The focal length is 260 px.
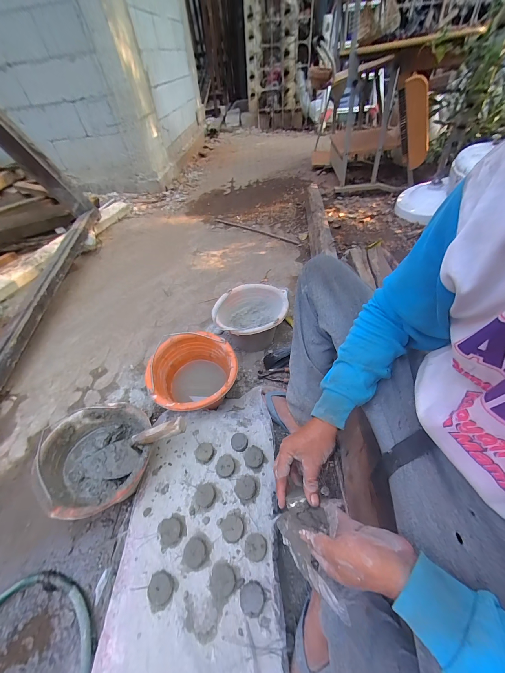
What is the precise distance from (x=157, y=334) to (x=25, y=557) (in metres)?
0.702

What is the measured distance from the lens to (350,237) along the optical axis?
143.2 cm

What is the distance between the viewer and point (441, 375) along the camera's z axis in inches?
14.35

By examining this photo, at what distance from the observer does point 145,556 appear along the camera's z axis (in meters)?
0.521

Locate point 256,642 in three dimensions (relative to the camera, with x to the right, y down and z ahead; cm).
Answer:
(0.7, 51.7, 43.1)

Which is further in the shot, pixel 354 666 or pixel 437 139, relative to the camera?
pixel 437 139

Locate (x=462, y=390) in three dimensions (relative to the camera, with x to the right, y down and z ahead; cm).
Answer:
(26.9, 6.9, 32.8)

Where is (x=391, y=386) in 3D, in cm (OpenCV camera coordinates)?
(23.5, 8.4, 43.3)

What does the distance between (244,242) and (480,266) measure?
4.499 feet

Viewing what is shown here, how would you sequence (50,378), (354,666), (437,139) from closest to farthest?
(354,666) → (50,378) → (437,139)

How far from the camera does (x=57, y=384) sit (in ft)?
2.910

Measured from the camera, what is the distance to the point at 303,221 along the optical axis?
156.7 cm

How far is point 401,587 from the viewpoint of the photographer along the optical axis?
0.245 metres

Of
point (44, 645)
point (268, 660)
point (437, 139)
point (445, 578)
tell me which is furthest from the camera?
point (437, 139)

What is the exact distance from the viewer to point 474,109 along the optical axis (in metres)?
1.320

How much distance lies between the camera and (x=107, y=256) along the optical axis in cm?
150.4

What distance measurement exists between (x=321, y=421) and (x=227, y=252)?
4.067 ft

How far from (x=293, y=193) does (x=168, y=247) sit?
100.3 cm

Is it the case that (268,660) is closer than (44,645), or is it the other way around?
(268,660)

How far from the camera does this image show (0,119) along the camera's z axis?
124.1 centimetres

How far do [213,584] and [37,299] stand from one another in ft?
3.833

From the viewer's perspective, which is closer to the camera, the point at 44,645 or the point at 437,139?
the point at 44,645

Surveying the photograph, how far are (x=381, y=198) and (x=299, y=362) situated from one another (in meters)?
1.528
